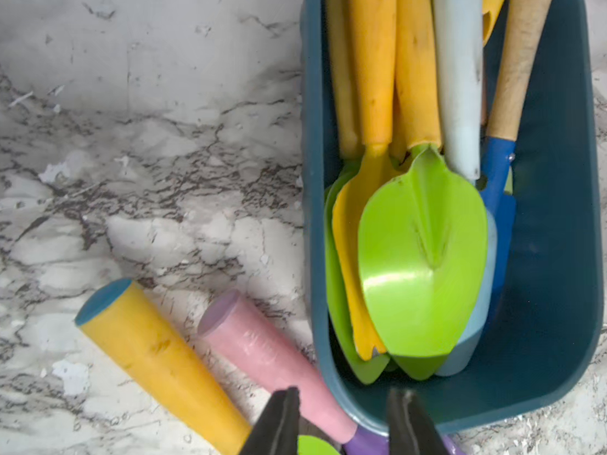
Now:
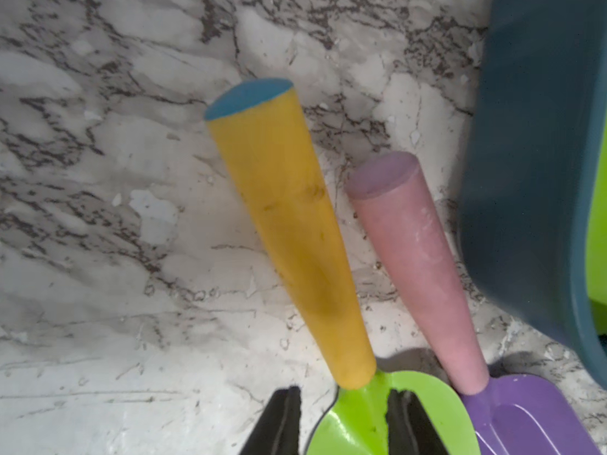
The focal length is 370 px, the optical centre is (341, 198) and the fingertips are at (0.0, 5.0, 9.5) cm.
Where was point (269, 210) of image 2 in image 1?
[129, 367]
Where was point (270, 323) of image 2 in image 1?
[173, 426]
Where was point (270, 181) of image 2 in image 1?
[123, 351]
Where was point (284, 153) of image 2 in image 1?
[126, 333]
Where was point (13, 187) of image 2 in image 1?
out of view
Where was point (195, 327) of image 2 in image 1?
[116, 444]
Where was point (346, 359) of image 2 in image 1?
[225, 444]
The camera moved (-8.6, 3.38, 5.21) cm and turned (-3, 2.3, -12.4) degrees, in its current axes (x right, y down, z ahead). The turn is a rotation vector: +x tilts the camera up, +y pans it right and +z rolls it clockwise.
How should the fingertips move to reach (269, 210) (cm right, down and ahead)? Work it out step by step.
Match in image 1: (129, 367)
Lens distortion: small
Corrected for the turn = (129, 367) rotated by (3, -2.3, 12.4) degrees = (83, 297)
Disparity in x = 83 - 269 = -186 px
Pixels from centre = 83 - 341 = -258 px
Depth = (focal length × move right - pixels from centre × move ahead) / disparity = (370 × (-8.6) - (-258) × 5.21) / (-186) = (-3182 - (-1344.18)) / (-186) = -1837.82 / (-186) = 9.9 cm
Right of the camera = (x - centre x) × depth / focal length = (269 - 341) × 9.9 / 370 = -1.9 cm
Down from the camera = (y - centre y) × depth / focal length = (210 - 198) × 9.9 / 370 = 0.3 cm
From the fingertips = (right, down, depth) - fingertips = (-1.9, 0.3, 9.9) - (0.0, 5.0, 9.5) = (-1.9, -4.7, 0.4) cm
Between the fingers? no
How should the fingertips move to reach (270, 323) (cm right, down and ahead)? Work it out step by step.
Match in image 1: (173, 426)
Lens distortion: small
Corrected for the turn = (173, 426) rotated by (3, -2.3, 12.4) degrees = (117, 363)
Disparity in x = 117 - 270 = -153 px
Pixels from centre = 117 - 341 = -224 px
Depth = (focal length × move right - pixels from centre × move ahead) / disparity = (370 × (-8.6) - (-224) × 5.21) / (-153) = (-3182 - (-1167.04)) / (-153) = -2014.96 / (-153) = 13.2 cm
Right of the camera ≈ -2.5 cm
Down from the camera ≈ 4.1 cm
From the fingertips = (right, down, depth) - fingertips = (-2.5, 4.1, 13.2) - (0.0, 5.0, 9.5) = (-2.5, -0.9, 3.7) cm
Between the fingers? no
